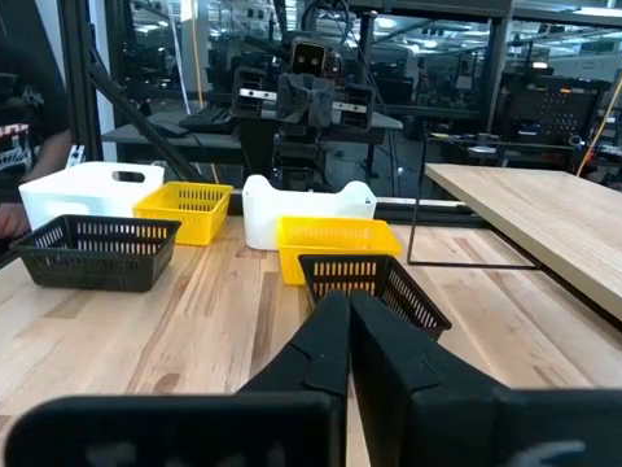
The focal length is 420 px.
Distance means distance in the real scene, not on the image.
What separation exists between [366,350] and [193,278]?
470 millimetres

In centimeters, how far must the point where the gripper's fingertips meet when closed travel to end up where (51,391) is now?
32.3

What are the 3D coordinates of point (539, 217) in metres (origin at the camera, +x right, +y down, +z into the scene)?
(0.199, -0.014, 0.363)

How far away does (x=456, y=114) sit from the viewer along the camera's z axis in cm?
341.5

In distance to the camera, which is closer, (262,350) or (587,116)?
(262,350)

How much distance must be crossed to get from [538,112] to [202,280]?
2.361m

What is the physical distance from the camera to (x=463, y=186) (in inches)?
18.07

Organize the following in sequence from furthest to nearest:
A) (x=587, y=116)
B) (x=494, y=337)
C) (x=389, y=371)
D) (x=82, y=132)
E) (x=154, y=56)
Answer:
(x=154, y=56) → (x=587, y=116) → (x=82, y=132) → (x=494, y=337) → (x=389, y=371)

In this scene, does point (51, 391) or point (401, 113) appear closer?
point (51, 391)

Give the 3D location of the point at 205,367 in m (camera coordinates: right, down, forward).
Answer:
(-0.093, 0.118, 0.368)

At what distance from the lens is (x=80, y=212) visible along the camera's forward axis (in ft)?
1.800

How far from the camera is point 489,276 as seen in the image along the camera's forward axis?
595 mm

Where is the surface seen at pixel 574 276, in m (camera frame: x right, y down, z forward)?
(0.166, 0.027, 0.263)

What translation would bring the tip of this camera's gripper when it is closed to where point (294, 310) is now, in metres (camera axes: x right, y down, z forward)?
(-0.029, 0.067, 0.359)

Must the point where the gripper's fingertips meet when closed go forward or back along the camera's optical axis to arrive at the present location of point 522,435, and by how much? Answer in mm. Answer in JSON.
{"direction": "back", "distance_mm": 74}

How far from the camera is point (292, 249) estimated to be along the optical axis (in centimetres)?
50.4

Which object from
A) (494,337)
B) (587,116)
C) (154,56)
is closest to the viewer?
(494,337)

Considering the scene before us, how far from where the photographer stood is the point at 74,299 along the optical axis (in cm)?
45.6

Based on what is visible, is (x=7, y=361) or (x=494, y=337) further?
(x=494, y=337)

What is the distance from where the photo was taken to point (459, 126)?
3.443m

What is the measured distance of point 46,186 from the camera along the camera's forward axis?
0.579 metres

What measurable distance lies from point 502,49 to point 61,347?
3.753 m

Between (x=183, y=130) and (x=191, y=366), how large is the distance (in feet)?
3.123

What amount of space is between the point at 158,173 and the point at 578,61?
3.845 metres

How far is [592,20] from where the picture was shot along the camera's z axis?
10.895ft

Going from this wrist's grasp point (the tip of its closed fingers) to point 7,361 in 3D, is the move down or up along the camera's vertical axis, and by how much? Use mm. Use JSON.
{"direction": "down", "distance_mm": 90}

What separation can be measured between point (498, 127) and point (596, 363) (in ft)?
7.646
